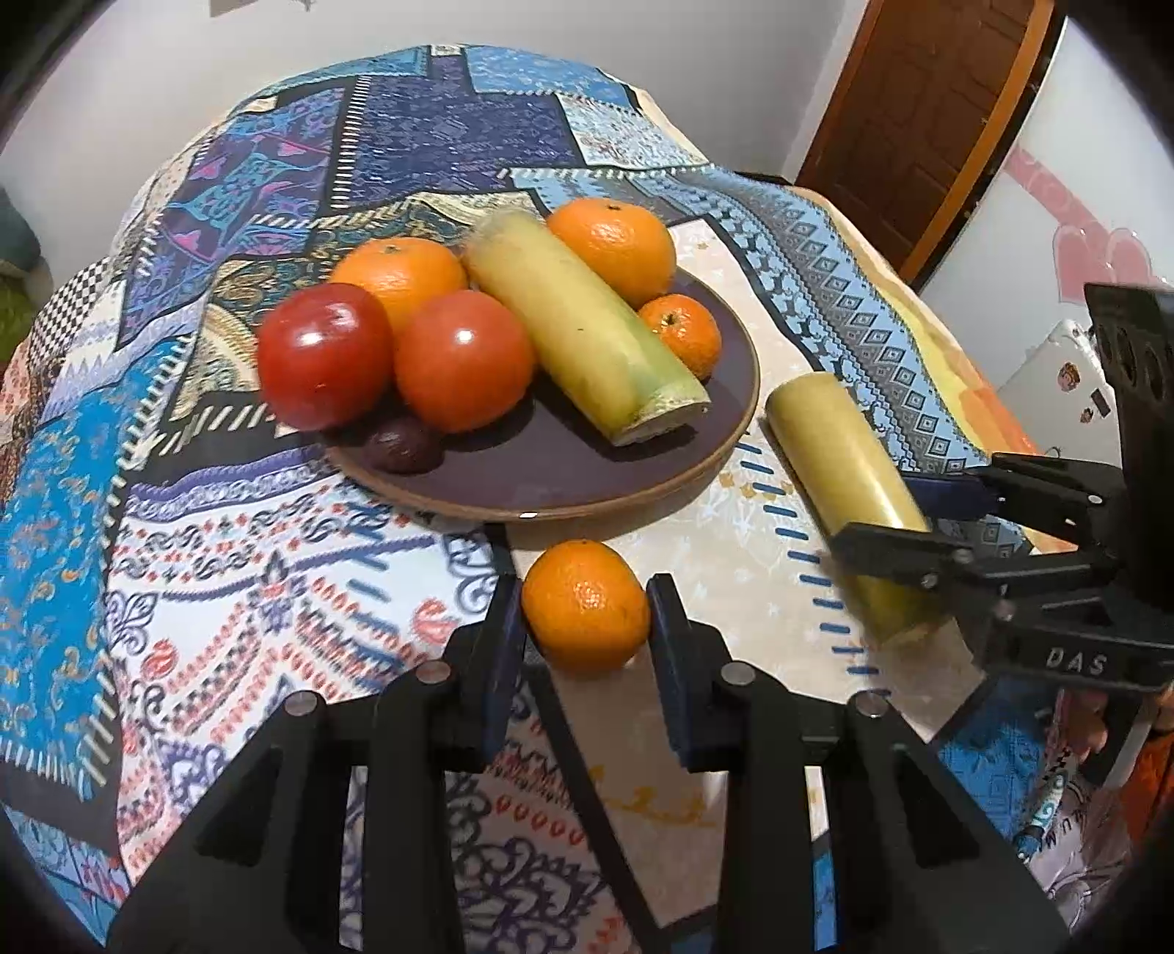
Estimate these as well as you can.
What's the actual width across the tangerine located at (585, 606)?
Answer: Measured across, the tangerine located at (585, 606) comes to 29 millimeters.
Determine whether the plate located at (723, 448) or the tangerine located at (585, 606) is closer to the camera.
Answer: When the plate located at (723, 448) and the tangerine located at (585, 606) are compared by distance to the camera, the closer is the tangerine.
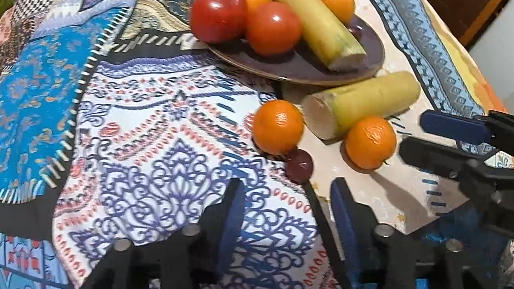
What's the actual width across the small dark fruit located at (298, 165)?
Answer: Measured across, the small dark fruit located at (298, 165) comes to 18 millimeters.
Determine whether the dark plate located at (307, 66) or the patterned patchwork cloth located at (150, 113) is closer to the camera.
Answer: When the dark plate located at (307, 66) and the patterned patchwork cloth located at (150, 113) are compared by distance to the camera, the closer is the patterned patchwork cloth.
